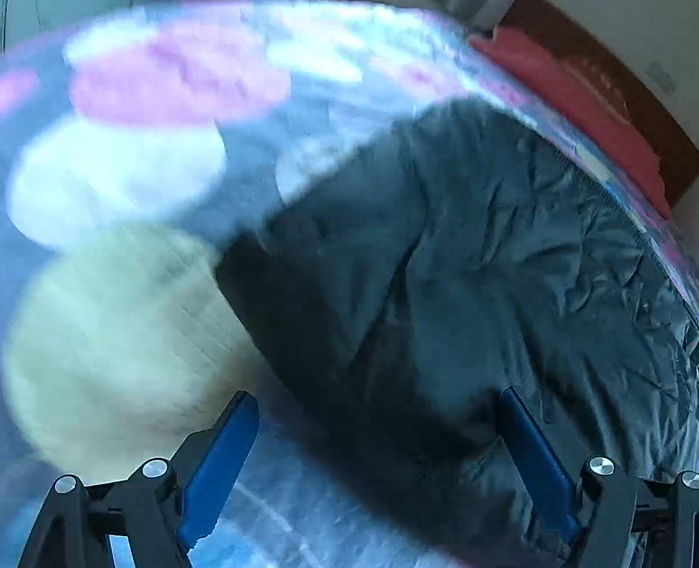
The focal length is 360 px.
Query: Measure the surface at 125,342 to the surface at 646,140, straight line. Answer in cm. Return JSON.
Result: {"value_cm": 190.0}
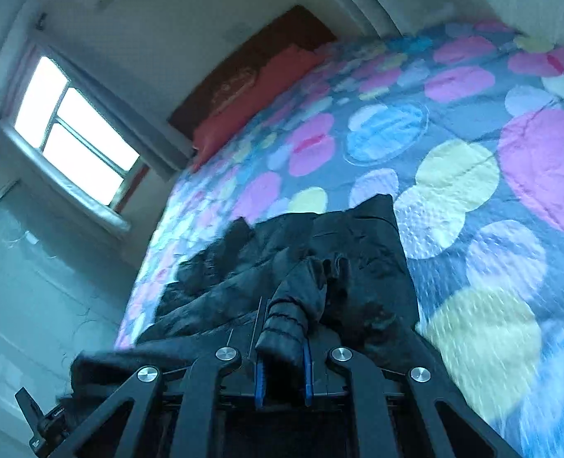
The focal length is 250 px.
Query: Measure the surface at 101,304 to the surface at 135,210, straight line. Answer in cm. Return JSON.
Result: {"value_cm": 94.3}
